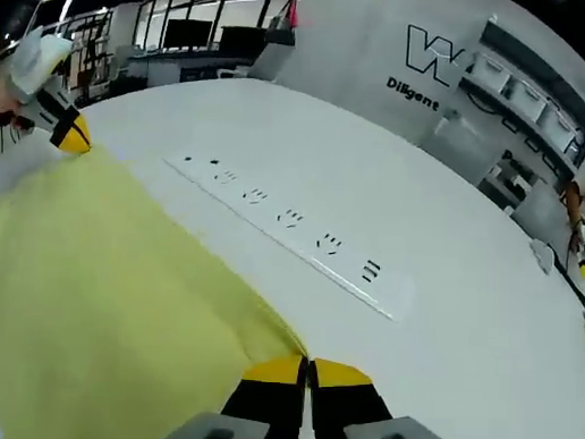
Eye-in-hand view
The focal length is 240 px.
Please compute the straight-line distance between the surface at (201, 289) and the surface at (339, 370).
10 cm
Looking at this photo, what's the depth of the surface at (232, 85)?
64 cm
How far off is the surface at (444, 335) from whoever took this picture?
15 cm
